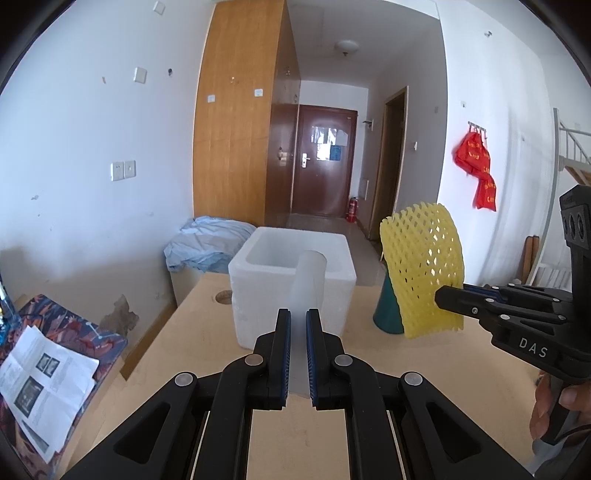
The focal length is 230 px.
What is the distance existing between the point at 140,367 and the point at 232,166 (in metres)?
1.477

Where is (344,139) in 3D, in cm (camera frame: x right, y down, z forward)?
(80.9, -201.0, 346.4)

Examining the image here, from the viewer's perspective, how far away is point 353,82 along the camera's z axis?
2.896m

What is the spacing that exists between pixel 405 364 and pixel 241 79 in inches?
69.59

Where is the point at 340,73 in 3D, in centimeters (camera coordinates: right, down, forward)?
(65.9, -279.8, 258.2)

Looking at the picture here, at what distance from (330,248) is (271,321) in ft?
0.582

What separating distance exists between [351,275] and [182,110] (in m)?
1.554

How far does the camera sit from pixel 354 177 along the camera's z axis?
3.736m

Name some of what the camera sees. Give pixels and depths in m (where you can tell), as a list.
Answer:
- white foam box [259, 295]: 0.303 m
- net [425, 266]
- white foam tube [308, 281]: 0.141 m

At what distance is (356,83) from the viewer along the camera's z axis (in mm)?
2908

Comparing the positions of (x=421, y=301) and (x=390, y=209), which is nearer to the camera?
(x=421, y=301)

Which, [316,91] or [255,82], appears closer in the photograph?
[255,82]

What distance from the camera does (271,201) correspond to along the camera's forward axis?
1864mm

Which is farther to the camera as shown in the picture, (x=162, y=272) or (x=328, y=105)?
(x=328, y=105)

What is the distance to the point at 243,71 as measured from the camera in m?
1.170

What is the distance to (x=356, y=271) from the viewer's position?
2.222m

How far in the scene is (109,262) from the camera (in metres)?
0.792

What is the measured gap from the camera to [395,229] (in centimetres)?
18.0
